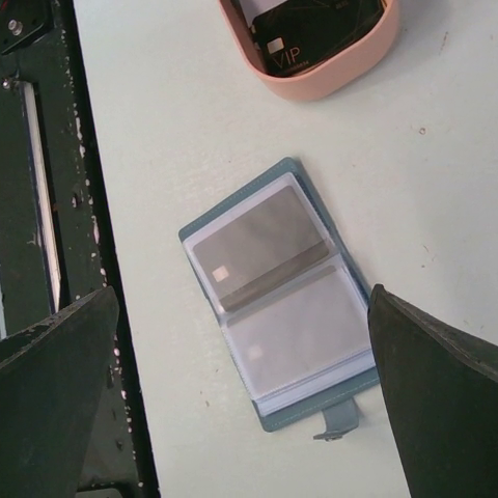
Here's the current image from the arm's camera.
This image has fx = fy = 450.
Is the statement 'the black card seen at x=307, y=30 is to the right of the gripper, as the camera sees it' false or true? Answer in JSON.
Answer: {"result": "true"}
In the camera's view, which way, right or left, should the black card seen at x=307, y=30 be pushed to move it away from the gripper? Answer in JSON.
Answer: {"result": "right"}
